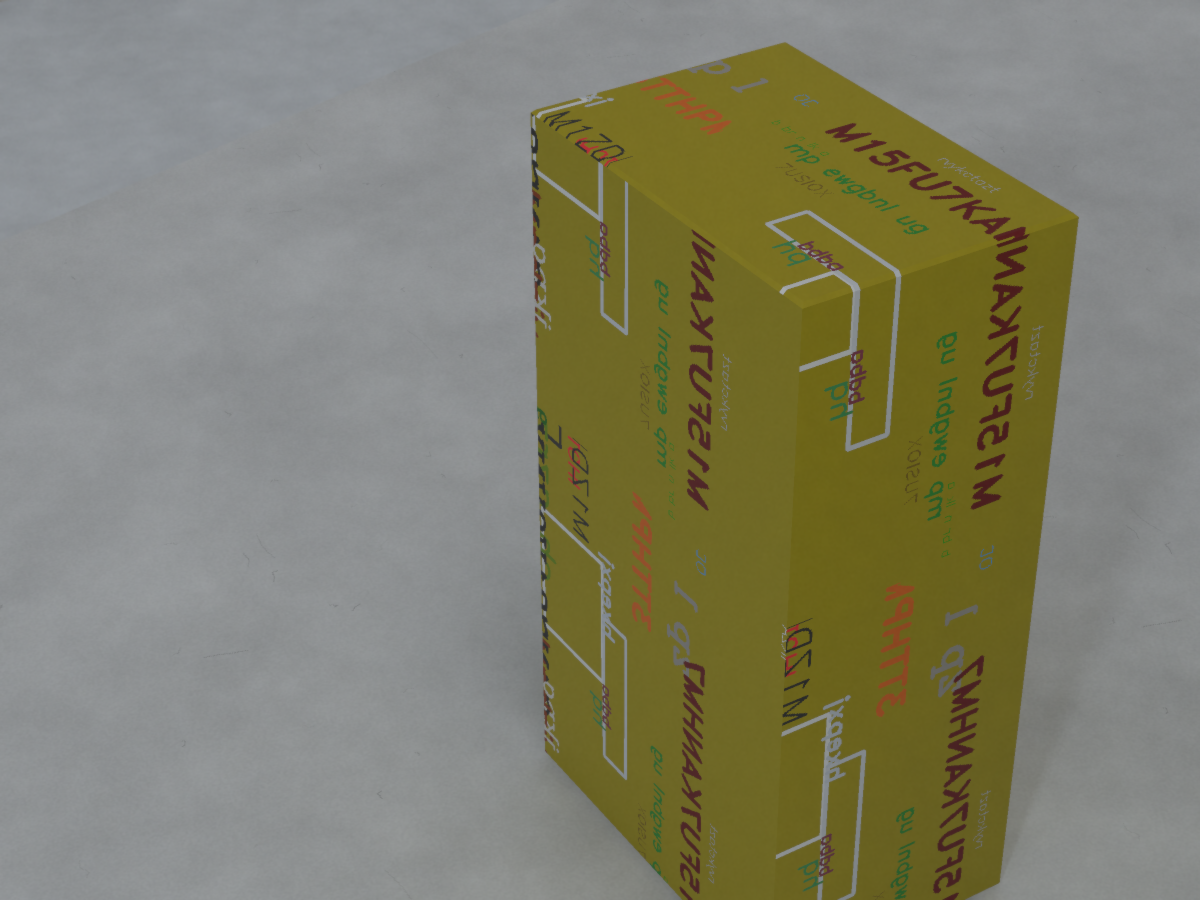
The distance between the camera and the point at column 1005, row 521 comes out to 46.5 cm.
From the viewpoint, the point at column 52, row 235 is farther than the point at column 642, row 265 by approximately 32.6 cm.
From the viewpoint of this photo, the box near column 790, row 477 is 42.7 cm away.
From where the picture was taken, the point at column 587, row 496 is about 50.1 cm away.
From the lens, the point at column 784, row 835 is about 47.4 cm away.
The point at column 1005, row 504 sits 46.2 cm from the camera.
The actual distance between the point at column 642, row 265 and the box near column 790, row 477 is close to 5.3 cm.
